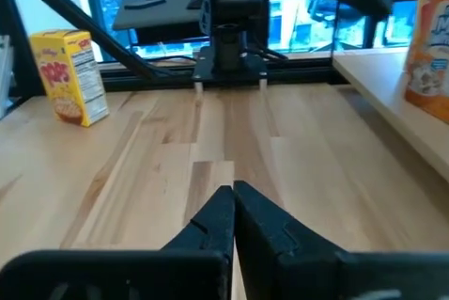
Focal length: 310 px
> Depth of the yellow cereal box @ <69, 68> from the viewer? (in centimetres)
39 cm.
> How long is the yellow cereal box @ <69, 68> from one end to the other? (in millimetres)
Roughly 126 mm.
